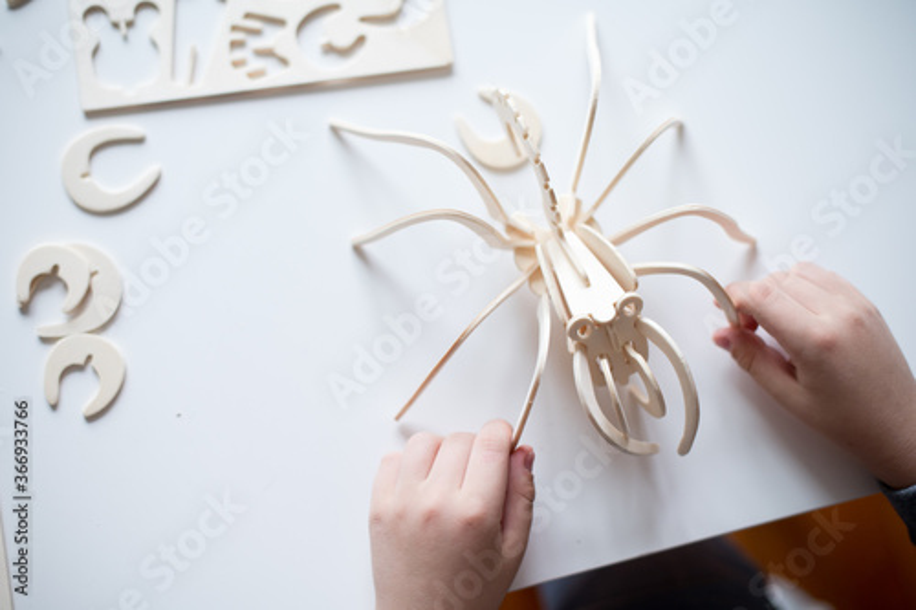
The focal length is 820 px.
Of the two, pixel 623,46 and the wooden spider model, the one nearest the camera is the wooden spider model.
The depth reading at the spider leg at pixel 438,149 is 38.0 centimeters.
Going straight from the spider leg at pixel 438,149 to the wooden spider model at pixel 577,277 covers 9.0 centimeters.
